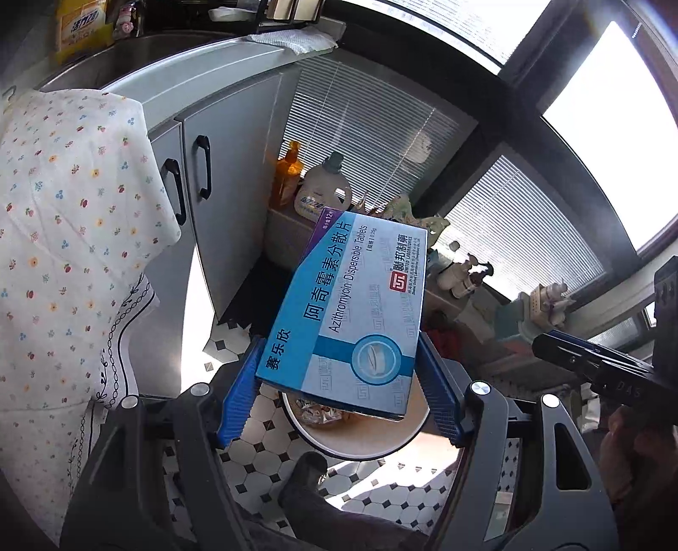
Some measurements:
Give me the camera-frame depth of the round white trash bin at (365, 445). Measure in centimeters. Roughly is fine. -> Around 33 cm.
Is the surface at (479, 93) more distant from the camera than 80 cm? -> No.
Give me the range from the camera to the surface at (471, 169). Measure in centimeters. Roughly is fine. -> Around 62 cm.
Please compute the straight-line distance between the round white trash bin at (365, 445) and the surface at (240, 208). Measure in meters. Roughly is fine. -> Around 0.55 m.
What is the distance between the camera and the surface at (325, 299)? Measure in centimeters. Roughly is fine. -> Around 12 cm.
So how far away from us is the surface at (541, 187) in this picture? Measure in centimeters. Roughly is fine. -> Around 54 cm.
